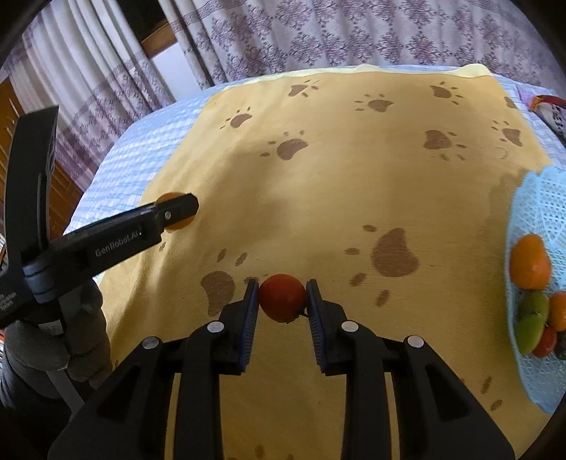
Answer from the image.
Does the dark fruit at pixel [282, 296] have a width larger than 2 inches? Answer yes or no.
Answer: No.
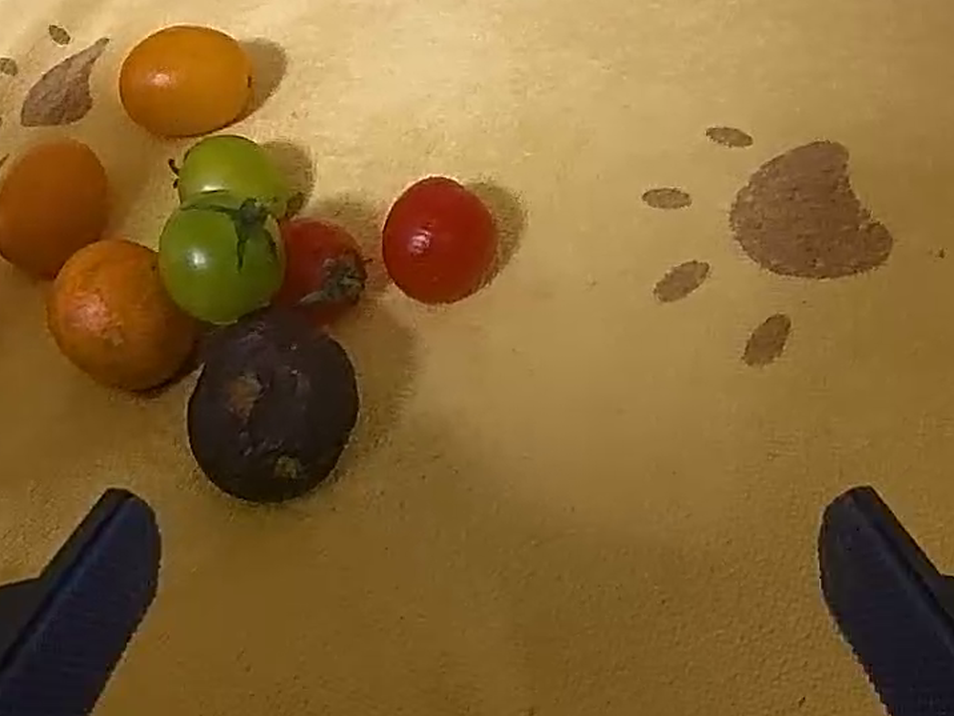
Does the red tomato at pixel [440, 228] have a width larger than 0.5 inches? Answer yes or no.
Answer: Yes.
